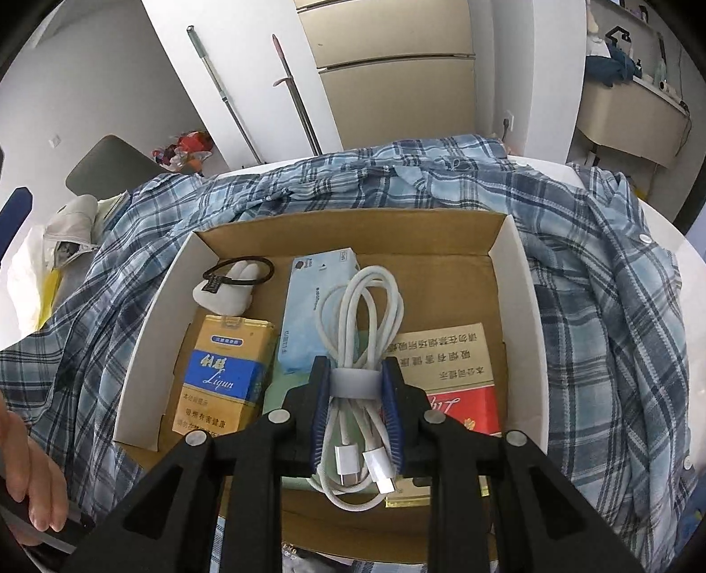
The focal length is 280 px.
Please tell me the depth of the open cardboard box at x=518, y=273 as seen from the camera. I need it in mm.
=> 131 millimetres.
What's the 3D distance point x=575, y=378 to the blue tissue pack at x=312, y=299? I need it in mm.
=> 169 millimetres.
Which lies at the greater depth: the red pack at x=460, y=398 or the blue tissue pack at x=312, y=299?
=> The blue tissue pack.
